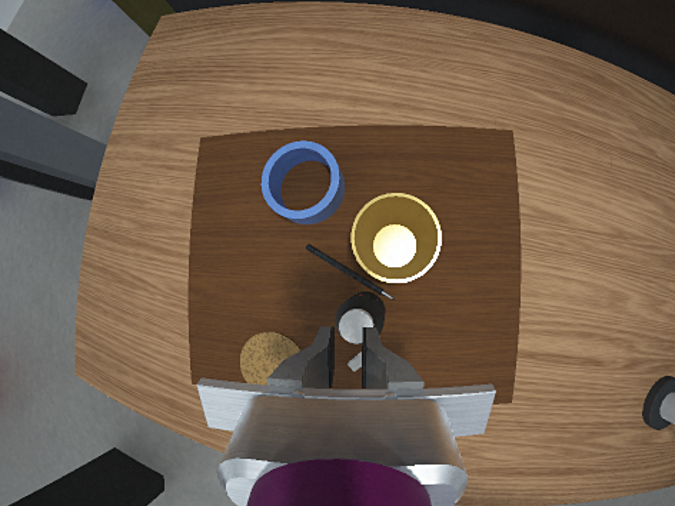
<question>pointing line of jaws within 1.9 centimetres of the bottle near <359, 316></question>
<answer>no</answer>
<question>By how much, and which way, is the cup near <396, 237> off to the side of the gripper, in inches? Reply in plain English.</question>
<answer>Centering the tool tip on the cup near <396, 237> calls for a sideways translation of 2.1 inches to the right.</answer>
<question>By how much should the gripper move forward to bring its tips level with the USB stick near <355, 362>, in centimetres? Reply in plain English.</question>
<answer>The along-axis distance from the fingertips to the USB stick near <355, 362> works out to 19.7 centimetres.</answer>
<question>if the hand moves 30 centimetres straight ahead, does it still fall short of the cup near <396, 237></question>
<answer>no</answer>
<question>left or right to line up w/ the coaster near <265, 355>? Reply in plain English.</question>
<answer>Aligning the TCP with the coaster near <265, 355> requires a shift to the left.</answer>
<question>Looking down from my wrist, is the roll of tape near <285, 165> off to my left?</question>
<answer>yes</answer>
